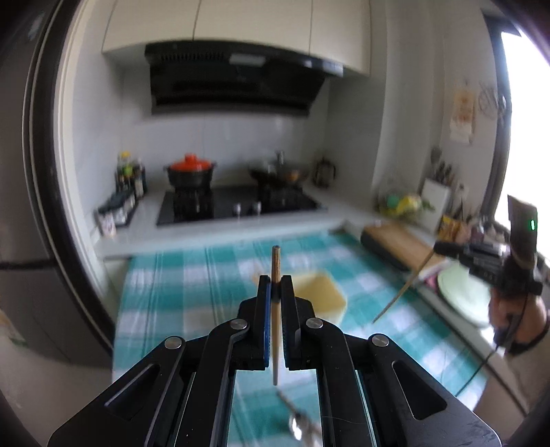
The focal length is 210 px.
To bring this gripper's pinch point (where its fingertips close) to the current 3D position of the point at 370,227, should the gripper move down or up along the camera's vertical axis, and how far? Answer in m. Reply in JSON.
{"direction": "up", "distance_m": 0.038}

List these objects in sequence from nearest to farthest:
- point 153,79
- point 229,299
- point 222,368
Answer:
point 222,368 → point 229,299 → point 153,79

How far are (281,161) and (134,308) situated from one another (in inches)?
34.21

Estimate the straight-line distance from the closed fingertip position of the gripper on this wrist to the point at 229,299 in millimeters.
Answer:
442

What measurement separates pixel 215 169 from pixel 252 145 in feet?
0.838

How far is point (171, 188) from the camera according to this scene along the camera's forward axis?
3.612 feet

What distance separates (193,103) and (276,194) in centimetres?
62.8

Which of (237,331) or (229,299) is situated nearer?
(237,331)

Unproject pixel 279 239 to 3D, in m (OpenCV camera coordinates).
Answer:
(0.022, 0.044, 0.813)

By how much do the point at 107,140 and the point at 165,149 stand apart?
36.2cm

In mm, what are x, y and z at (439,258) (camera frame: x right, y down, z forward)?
(639, 118, 629)

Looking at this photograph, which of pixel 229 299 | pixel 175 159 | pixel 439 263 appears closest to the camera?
pixel 229 299

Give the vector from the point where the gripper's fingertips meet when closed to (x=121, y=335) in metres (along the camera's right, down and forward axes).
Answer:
(-0.361, 0.220, 0.230)

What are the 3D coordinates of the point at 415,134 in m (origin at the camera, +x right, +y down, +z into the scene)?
(0.736, -0.482, 0.846)

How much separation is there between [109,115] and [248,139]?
2.565 feet

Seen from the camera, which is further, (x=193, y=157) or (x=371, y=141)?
(x=371, y=141)

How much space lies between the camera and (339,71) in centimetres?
78.1

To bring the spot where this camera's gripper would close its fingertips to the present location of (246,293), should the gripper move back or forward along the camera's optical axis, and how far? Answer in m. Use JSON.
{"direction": "forward", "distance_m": 0.424}

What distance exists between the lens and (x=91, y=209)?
1.803ft

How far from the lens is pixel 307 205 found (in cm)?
100.9

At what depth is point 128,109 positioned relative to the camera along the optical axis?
0.804 m

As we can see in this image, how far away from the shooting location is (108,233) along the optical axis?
601 millimetres

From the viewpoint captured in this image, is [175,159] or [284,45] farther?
[175,159]

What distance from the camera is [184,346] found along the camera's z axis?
65 millimetres

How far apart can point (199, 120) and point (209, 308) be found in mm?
968

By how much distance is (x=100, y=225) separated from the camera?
0.592 m

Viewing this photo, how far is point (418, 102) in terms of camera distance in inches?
30.05
